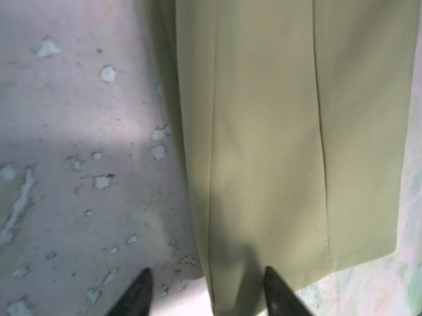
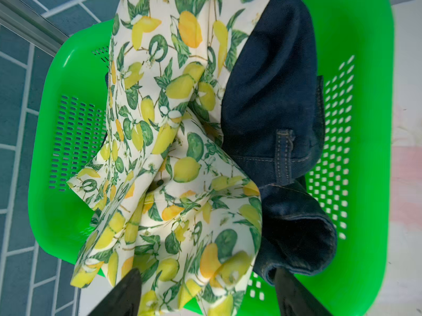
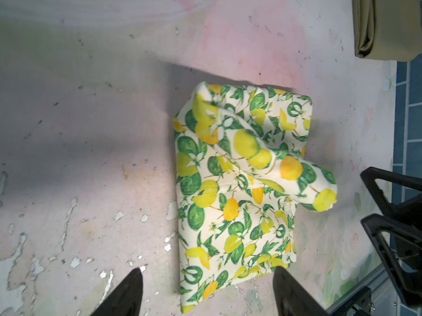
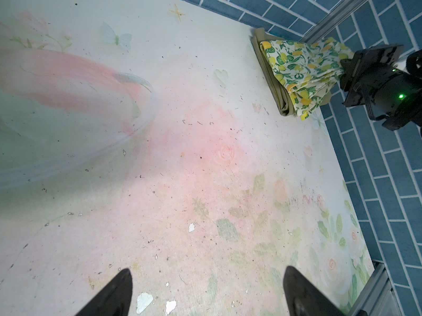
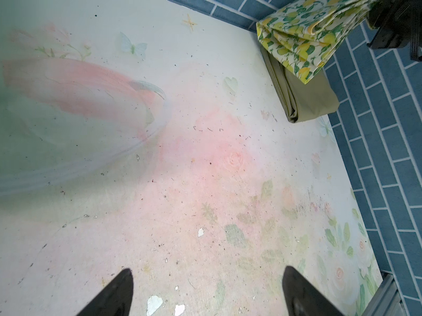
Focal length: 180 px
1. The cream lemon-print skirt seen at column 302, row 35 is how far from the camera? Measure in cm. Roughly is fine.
37 cm.
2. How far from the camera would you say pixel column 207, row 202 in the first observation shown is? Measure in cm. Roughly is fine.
9 cm.
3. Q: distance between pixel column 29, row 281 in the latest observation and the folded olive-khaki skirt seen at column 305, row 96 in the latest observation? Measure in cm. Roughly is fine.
58 cm.
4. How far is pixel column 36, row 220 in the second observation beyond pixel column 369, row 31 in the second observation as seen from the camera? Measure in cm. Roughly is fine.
10 cm.
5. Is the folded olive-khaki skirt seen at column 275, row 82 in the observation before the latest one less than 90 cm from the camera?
Yes.
